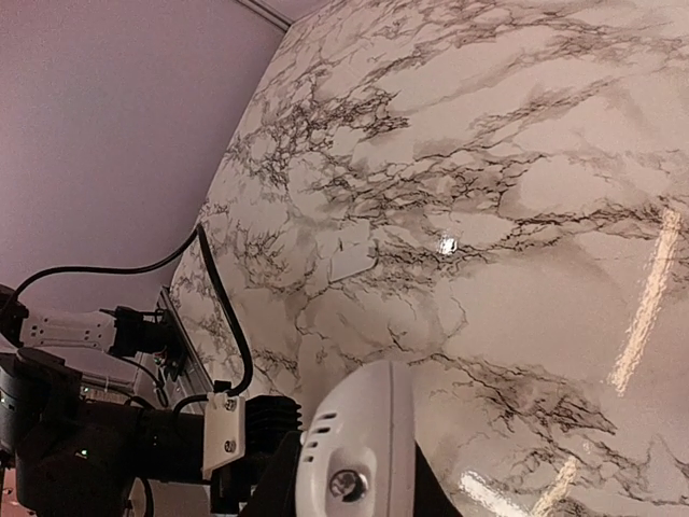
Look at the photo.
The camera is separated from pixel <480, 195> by 0.26 m.
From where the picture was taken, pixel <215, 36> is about 0.76 m away.
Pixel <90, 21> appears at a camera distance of 0.58 m.
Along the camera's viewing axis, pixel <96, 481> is 0.14 m out.
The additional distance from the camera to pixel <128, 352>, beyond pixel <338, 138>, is 0.16 m.
